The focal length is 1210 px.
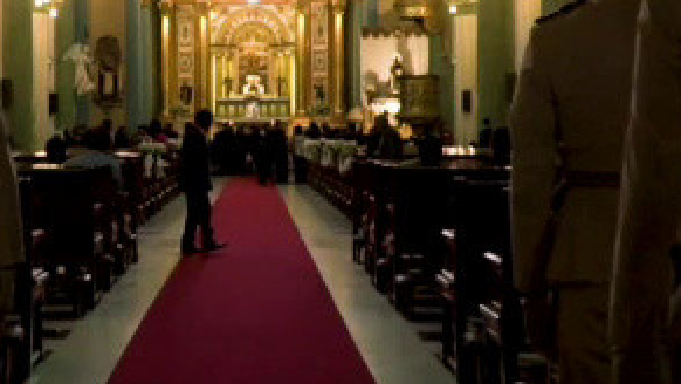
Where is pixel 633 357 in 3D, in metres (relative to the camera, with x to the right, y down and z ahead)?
(0.57, 0.32, 2.56)

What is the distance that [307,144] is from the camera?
26.9 meters

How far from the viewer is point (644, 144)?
8.17 feet

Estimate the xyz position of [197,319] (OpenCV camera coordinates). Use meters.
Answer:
(-1.06, 0.95, 9.09)

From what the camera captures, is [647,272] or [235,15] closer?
[647,272]

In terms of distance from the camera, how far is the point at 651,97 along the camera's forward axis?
2506mm

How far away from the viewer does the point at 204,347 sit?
7970 mm

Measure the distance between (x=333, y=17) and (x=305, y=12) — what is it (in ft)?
3.09

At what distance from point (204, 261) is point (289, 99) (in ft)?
85.0

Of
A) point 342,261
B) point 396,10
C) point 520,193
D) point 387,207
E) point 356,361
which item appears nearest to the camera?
point 520,193

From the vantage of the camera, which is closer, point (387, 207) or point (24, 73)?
point (387, 207)

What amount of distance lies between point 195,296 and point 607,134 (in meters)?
6.96

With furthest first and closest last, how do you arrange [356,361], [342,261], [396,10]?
[396,10]
[342,261]
[356,361]

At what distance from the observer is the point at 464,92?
23857 mm

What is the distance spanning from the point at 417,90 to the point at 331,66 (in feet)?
44.2

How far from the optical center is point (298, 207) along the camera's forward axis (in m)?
20.9

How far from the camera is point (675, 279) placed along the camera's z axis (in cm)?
257

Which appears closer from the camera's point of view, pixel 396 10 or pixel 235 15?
pixel 396 10

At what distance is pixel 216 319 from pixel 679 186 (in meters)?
6.86

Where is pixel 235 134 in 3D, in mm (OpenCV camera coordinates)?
(-2830, -1536, 32771)

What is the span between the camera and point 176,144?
26.3 meters

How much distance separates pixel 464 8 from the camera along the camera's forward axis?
23.7m

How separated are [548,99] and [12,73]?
57.2ft
